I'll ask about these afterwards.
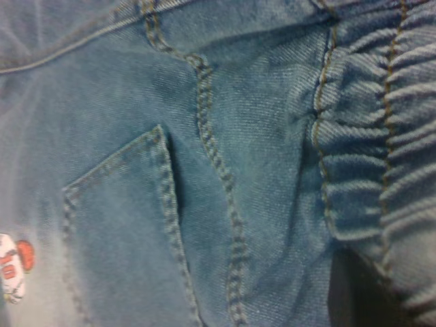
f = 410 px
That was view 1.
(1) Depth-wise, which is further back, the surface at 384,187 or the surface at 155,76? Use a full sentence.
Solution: In this photo, of the surface at 384,187 and the surface at 155,76, the more distant one is the surface at 155,76.
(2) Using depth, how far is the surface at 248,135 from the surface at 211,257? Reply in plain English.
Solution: Straight-line distance, the surface at 248,135 to the surface at 211,257: 0.054 metres.
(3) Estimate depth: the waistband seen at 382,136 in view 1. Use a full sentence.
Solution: The distance from the camera to the waistband seen at 382,136 in view 1 is 0.122 metres.
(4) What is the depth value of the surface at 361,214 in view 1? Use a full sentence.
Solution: Along the camera's viewing axis, the surface at 361,214 in view 1 is 0.127 metres out.
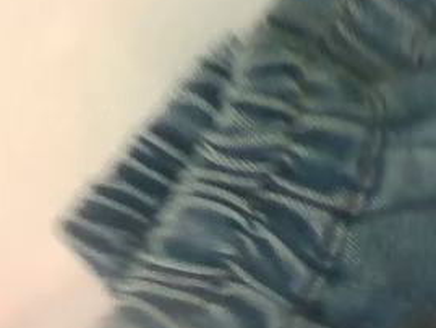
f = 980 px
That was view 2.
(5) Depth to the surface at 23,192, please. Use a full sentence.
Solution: Along the camera's viewing axis, the surface at 23,192 is 0.330 metres out.
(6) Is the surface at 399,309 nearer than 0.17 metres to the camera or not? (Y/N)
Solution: N
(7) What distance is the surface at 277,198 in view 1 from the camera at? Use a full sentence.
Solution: The photo places the surface at 277,198 in view 1 at a depth of 0.150 metres.
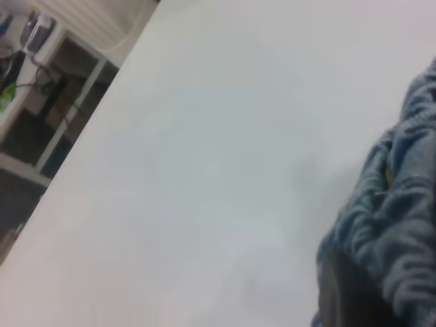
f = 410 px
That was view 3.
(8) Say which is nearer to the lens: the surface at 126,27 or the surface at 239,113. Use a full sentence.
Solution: Of the surface at 126,27 and the surface at 239,113, nearest the camera position is the surface at 239,113.
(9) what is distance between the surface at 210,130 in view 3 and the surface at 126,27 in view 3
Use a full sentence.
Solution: Measured in 3D, the distance from the surface at 210,130 in view 3 to the surface at 126,27 in view 3 is 0.397 metres.
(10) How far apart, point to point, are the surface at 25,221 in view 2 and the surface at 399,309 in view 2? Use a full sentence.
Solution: Measured in 3D, the distance from the surface at 25,221 in view 2 to the surface at 399,309 in view 2 is 0.125 metres.
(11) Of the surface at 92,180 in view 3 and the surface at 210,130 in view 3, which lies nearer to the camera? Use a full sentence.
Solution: Looking at the surface at 92,180 in view 3 and the surface at 210,130 in view 3, what sits nearer the lens is the surface at 210,130 in view 3.
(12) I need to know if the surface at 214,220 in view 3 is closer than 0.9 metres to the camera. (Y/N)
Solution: Y
